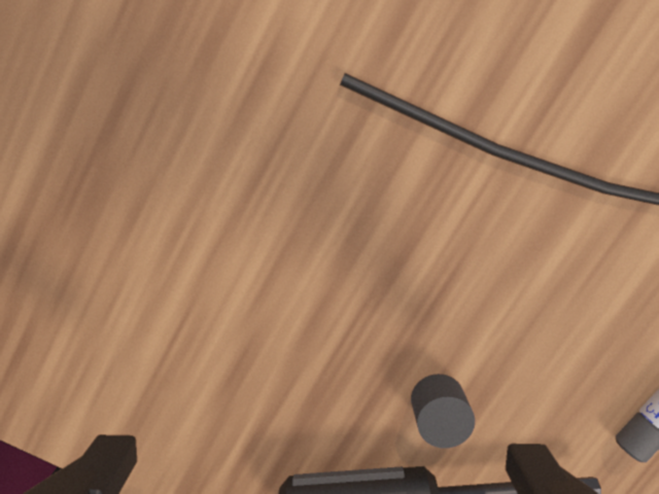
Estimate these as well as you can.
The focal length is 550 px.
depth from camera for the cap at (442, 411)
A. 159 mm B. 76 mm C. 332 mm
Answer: A.
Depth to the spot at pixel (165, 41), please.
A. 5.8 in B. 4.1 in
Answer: A.
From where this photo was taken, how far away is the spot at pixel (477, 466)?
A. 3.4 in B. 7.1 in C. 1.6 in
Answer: B.
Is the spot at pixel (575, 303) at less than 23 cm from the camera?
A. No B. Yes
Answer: B.
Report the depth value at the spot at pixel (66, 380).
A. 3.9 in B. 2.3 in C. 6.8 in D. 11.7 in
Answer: C.
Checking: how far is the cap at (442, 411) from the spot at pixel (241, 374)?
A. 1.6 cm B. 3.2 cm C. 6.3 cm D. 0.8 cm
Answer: C.
